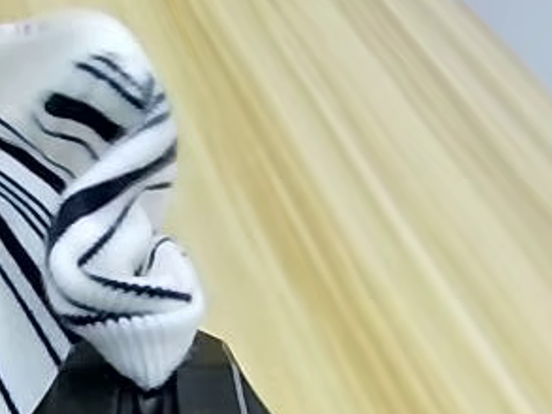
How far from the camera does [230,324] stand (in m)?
0.250

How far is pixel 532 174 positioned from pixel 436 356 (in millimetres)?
383

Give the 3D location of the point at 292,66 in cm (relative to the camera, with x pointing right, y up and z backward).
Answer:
(1.1, 11.0, -49.4)

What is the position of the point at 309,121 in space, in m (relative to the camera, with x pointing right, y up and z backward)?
(0.022, 0.060, -0.444)

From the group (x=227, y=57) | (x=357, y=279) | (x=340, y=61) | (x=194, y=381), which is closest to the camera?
(x=194, y=381)

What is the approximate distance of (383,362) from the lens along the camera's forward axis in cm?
29.7

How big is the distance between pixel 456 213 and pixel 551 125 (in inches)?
16.63

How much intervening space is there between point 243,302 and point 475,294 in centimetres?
20.1

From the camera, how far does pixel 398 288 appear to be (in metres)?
0.354

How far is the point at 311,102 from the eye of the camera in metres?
0.470

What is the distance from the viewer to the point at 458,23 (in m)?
0.938

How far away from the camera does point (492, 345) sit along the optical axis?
1.223 feet

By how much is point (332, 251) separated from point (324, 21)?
1.110 feet

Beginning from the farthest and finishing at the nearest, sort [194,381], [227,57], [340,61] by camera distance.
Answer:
[340,61] → [227,57] → [194,381]

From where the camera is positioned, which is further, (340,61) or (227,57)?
(340,61)

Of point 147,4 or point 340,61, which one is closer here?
point 147,4

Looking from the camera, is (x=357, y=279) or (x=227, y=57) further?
(x=227, y=57)

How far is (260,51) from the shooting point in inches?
18.89

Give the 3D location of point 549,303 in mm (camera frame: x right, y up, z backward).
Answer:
(197, -74, -463)

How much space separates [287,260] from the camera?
310mm

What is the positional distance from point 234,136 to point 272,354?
16.1 cm

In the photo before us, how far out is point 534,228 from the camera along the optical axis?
1.812ft

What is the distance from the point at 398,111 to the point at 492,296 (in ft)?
0.671
